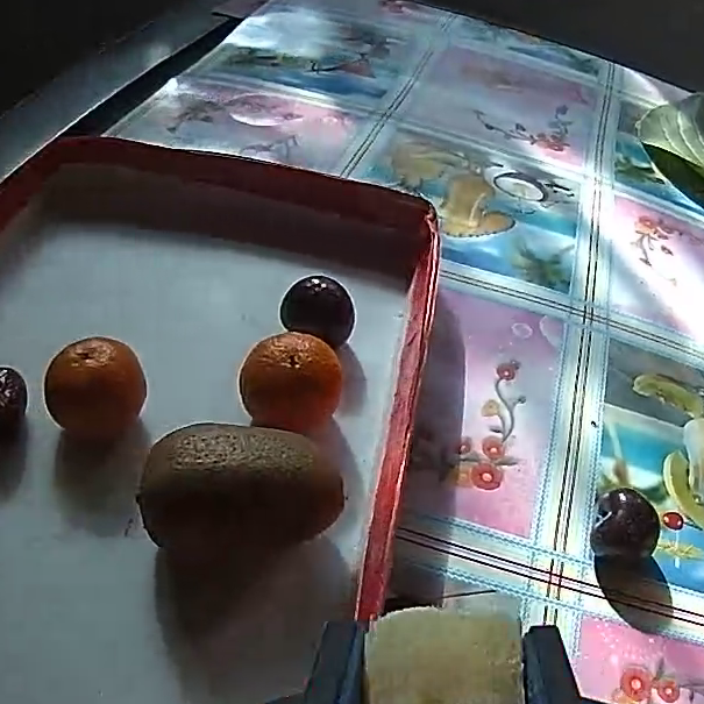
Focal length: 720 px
Q1. For grasp planning: is the width of the kiwi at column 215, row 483 more than 6 centimeters? Write 1 for yes and 0 for no.
A1. 0

Q2. The kiwi is where the red-rimmed tray at column 105, row 677 has to end up. Which way does it move, left or right?
A2. right

Q3. Answer up or down. In the frame, which way is the red-rimmed tray at column 105, row 677 from the kiwi?
A3. down

